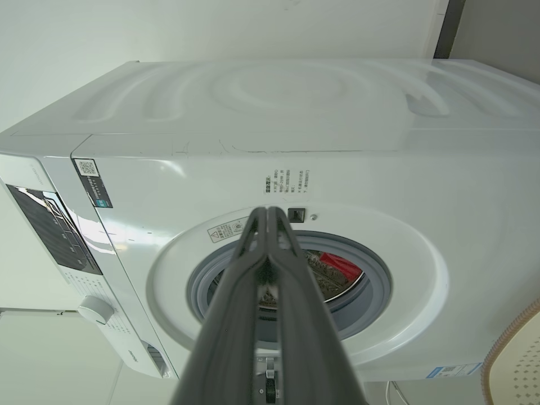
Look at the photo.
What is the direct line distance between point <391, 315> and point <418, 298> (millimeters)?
Approximately 66 millimeters.
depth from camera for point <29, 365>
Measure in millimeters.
Point <29, 365> sits about 1128 millimeters away.
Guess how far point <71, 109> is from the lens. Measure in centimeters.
That's 39.0 centimeters.
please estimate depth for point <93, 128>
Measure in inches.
Depth: 13.1 inches.
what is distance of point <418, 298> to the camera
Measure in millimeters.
Looks like 477 millimeters.
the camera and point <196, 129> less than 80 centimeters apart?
yes
